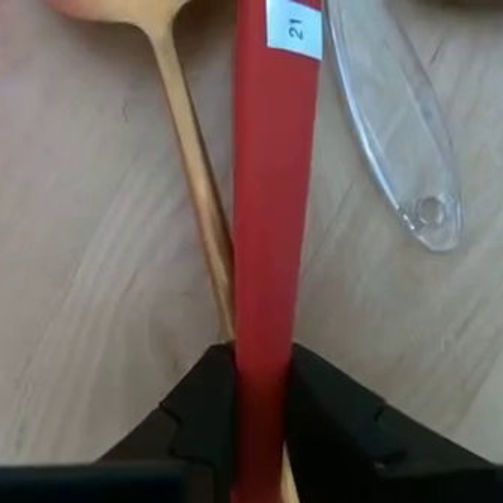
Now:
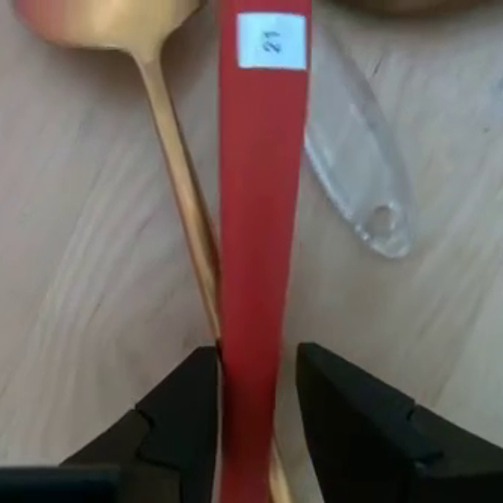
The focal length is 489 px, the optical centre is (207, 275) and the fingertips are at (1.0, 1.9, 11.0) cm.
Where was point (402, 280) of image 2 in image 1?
[446, 275]
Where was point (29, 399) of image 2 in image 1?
[53, 373]
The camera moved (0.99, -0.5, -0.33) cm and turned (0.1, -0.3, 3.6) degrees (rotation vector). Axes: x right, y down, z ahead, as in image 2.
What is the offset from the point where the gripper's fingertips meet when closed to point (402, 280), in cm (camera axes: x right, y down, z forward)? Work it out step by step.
Match in image 1: (446, 275)
Lens distortion: small
Without the rotation = (446, 275) rotated by (-0.1, 0.3, -3.6) degrees = (449, 261)
Disparity in x = 449 - 402 = 47 px
Pixels from centre = 449 - 207 = 242 px
Depth = (focal length * move right - pixels from centre * move ahead) / disparity = (489 * 0.99 - 242 * (-0.33)) / 47 = (484.11 - (-79.86)) / 47 = 563.97 / 47 = 12.0 cm
Right of the camera = (x - centre x) * depth / focal length = (402 - 207) * 12.0 / 489 = 4.8 cm
Down from the camera = (y - centre y) * depth / focal length = (280 - 275) * 12.0 / 489 = 0.1 cm
From the fingertips = (right, down, depth) - fingertips = (4.8, 0.1, 12.0) - (1.0, 1.9, 11.0) = (3.8, -1.8, 1.0) cm
Between the fingers? no
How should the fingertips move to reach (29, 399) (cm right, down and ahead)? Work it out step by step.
Match in image 1: (53, 373)
Lens distortion: small
Without the rotation = (53, 373) rotated by (-0.1, 0.3, -3.6) degrees = (62, 383)
Disparity in x = 62 - 29 = 33 px
Pixels from centre = 62 - 207 = -145 px
Depth = (focal length * move right - pixels from centre * move ahead) / disparity = (489 * 0.99 - (-145) * (-0.33)) / 33 = (484.11 - 47.85) / 33 = 436.26 / 33 = 13.2 cm
Right of the camera = (x - centre x) * depth / focal length = (29 - 207) * 13.2 / 489 = -4.8 cm
Down from the camera = (y - centre y) * depth / focal length = (399 - 275) * 13.2 / 489 = 3.3 cm
From the fingertips = (right, down, depth) - fingertips = (-4.8, 3.3, 13.2) - (1.0, 1.9, 11.0) = (-5.8, 1.4, 2.2) cm
Between the fingers? no
